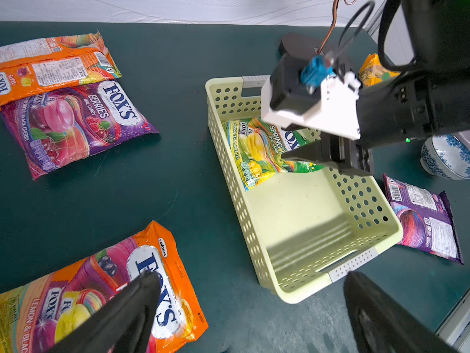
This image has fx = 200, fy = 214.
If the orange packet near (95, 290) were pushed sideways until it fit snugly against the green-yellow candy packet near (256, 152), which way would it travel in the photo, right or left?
right
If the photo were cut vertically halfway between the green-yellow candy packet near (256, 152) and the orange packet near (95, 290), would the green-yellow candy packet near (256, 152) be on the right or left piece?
right
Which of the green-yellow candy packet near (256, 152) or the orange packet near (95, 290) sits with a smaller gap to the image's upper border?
the green-yellow candy packet
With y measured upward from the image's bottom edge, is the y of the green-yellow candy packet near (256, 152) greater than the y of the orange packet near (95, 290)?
yes
